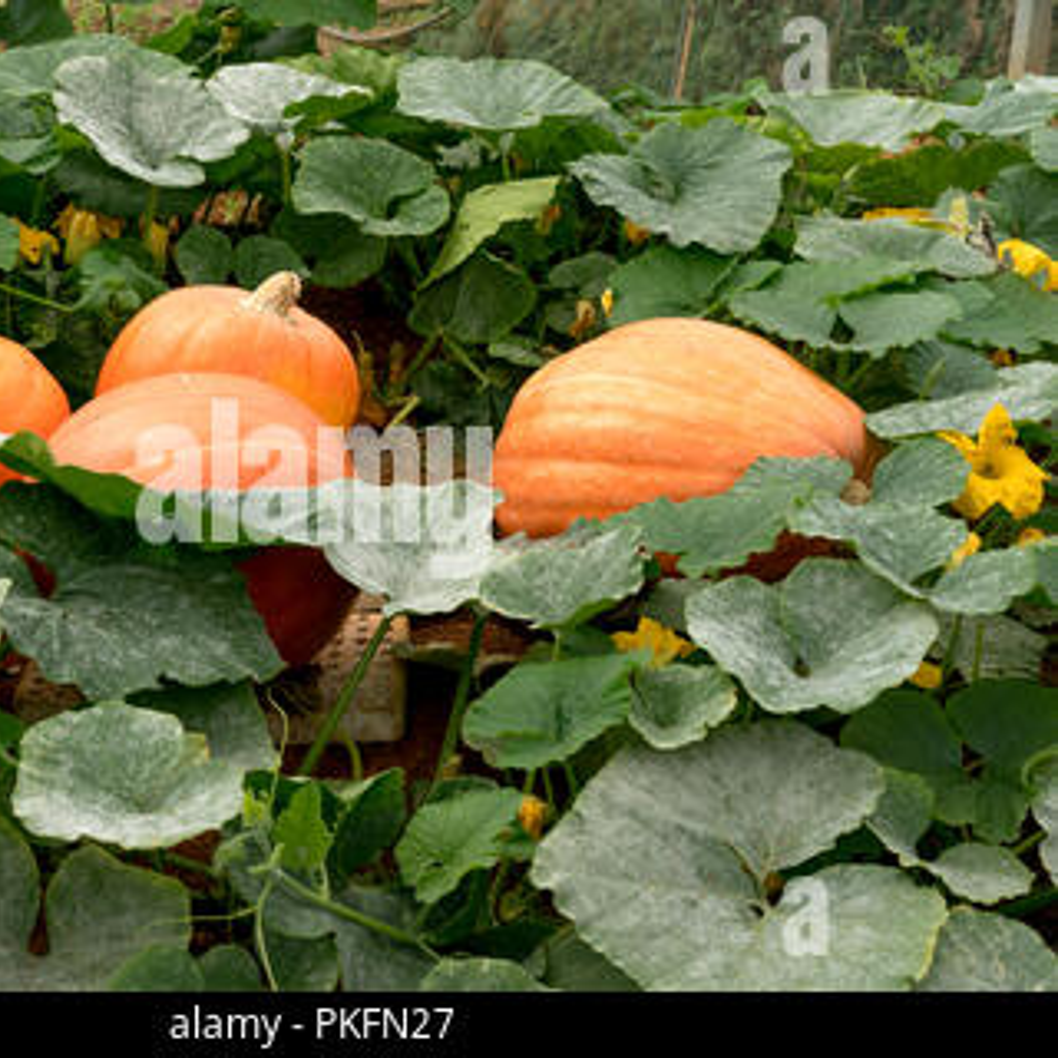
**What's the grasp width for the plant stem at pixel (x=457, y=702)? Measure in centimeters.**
About 1.4 centimeters.

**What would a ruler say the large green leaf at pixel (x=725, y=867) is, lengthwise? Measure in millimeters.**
About 319 millimeters.

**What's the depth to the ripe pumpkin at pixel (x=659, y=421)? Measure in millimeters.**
About 2701 millimeters.

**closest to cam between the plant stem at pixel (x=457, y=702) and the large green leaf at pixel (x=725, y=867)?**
The large green leaf.

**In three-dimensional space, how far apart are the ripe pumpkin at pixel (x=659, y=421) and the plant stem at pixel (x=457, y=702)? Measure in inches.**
About 17.1 inches.

